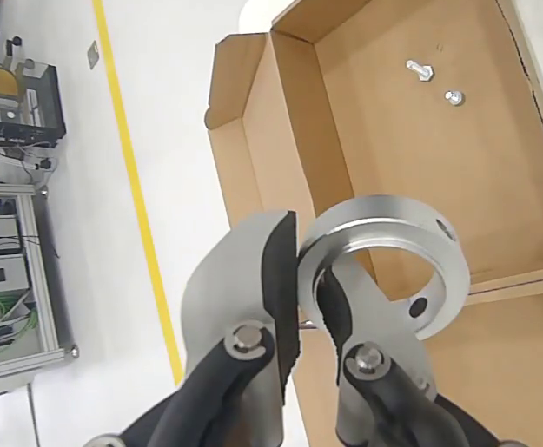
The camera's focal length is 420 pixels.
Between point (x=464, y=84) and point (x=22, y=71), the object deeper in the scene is point (x=22, y=71).
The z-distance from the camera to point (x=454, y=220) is 0.4 meters.
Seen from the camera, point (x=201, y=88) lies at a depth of 1.8 meters.
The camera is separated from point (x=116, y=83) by 2.3 meters.
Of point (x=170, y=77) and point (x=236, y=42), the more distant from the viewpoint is point (x=170, y=77).
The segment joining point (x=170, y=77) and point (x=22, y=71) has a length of 1.5 meters.
